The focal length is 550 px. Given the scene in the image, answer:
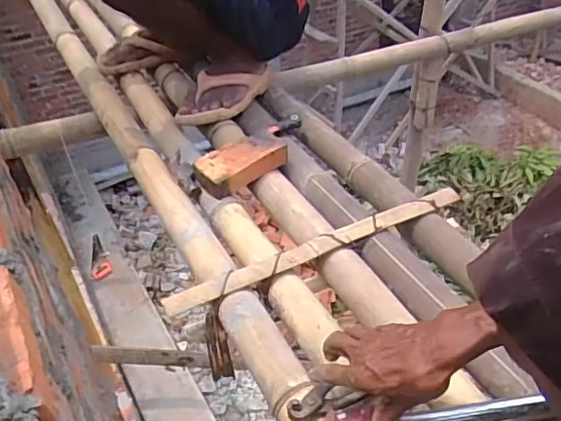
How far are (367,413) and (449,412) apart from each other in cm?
8.9

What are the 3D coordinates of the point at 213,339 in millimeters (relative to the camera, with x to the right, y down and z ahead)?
(-97, 189, 794)

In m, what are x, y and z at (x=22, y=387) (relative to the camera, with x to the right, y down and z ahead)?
(-0.176, 0.121, 0.377)

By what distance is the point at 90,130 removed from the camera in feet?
4.401

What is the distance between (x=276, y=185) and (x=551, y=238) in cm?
78.7

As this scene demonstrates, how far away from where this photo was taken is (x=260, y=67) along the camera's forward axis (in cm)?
130.2

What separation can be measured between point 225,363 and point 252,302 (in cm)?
15.8

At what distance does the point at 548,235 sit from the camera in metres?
0.201

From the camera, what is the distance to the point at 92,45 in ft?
5.574

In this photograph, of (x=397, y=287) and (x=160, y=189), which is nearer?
(x=397, y=287)

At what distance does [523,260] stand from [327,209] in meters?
0.685

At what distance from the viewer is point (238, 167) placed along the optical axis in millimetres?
958

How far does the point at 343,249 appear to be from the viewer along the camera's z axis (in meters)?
0.806

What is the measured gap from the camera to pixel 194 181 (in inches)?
39.76

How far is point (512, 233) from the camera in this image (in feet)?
0.703

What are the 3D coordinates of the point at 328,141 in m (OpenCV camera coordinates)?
(0.097, -0.136, 1.097)

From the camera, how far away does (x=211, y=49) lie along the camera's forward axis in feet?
4.166

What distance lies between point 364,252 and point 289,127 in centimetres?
39.9

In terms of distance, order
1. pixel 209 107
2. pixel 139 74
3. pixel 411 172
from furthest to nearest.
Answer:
pixel 411 172
pixel 139 74
pixel 209 107

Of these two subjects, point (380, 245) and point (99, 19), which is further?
point (99, 19)

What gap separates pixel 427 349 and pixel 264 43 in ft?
3.378

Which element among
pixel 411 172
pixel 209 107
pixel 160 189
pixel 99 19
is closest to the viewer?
pixel 160 189

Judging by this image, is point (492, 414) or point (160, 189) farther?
point (160, 189)
